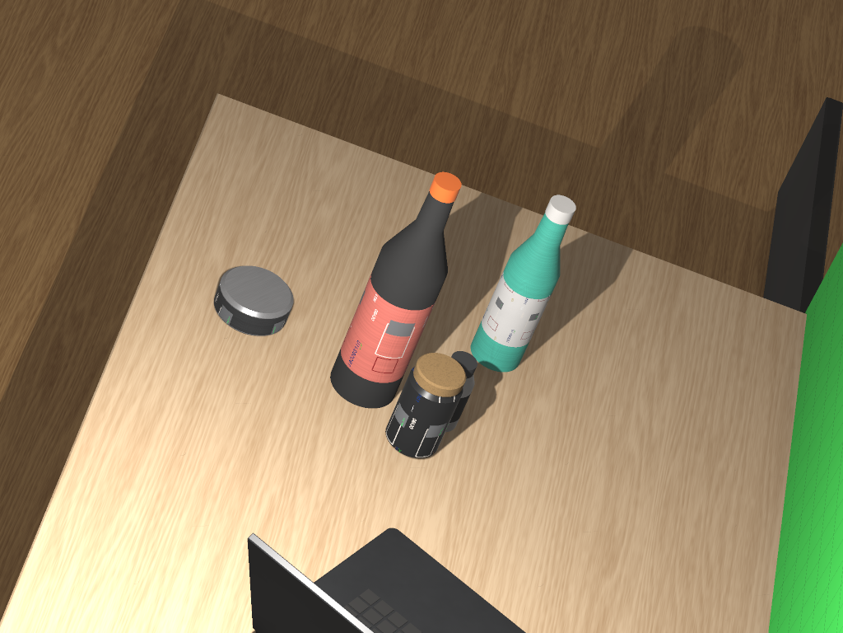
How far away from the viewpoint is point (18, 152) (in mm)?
4621

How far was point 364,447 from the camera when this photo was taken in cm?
330.6

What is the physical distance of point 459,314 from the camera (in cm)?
352.5

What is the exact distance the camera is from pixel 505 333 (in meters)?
3.434

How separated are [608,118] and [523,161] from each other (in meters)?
0.241

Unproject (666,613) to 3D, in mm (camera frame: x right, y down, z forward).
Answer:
(262, 318, 3263)

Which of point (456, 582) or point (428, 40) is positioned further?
point (428, 40)

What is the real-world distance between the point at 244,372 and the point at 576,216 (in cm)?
169.1

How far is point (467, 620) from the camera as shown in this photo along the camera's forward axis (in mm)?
3143

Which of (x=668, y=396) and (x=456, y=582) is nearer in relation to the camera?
(x=456, y=582)

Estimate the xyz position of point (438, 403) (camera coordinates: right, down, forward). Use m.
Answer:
(0.018, 0.093, 3.258)

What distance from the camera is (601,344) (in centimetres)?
356.6

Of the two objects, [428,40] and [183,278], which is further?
[428,40]

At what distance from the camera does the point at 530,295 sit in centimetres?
339.6

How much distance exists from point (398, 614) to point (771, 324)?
79.3 centimetres

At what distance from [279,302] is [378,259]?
0.171m

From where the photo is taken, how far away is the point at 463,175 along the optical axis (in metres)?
4.935

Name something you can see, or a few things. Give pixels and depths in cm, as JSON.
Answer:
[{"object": "can", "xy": [253, 301], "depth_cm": 337.2}]
